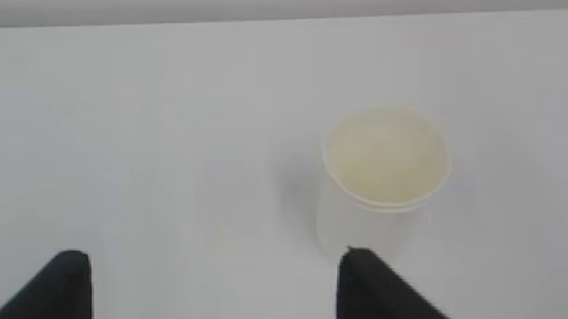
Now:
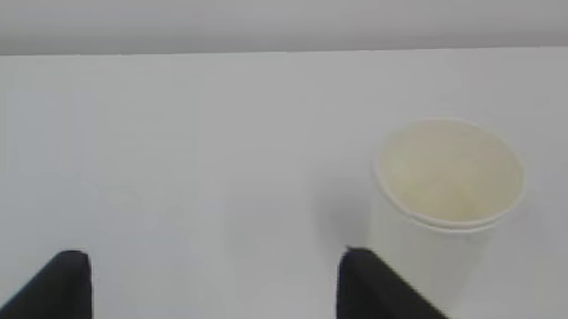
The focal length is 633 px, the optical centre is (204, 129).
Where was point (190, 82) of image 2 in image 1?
[161, 60]
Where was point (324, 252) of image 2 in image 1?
[283, 220]
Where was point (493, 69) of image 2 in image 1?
[439, 42]
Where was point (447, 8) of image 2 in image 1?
out of view
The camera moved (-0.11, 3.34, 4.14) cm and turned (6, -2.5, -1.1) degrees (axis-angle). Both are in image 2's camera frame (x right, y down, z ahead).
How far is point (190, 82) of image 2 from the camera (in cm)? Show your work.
Same point in image 1: (161, 60)
Lens distortion: small
Corrected for the turn = (161, 60) rotated by (-6, 2.5, 1.1) degrees = (190, 126)
Parallax in y = 126 - 82 = 44 px
Pixels from centre = 126 - 129 = -3 px
Depth = (focal length × move down - pixels from centre × move ahead) / parallax = (633 × 3.34 - (-3) × 4.14) / 44 = (2114.22 - (-12.42)) / 44 = 2126.64 / 44 = 48.3 cm
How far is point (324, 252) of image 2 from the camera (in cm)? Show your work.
Same point in image 1: (283, 220)
Lens distortion: small
Corrected for the turn = (283, 220) rotated by (-6, 2.5, 1.1) degrees = (311, 292)
Parallax in y = 292 - 252 = 40 px
Pixels from centre = 292 - 129 = 163 px
Depth = (focal length × move down - pixels from centre × move ahead) / parallax = (633 × 3.34 - 163 × 4.14) / 40 = (2114.22 - 674.82) / 40 = 1439.4 / 40 = 36.0 cm
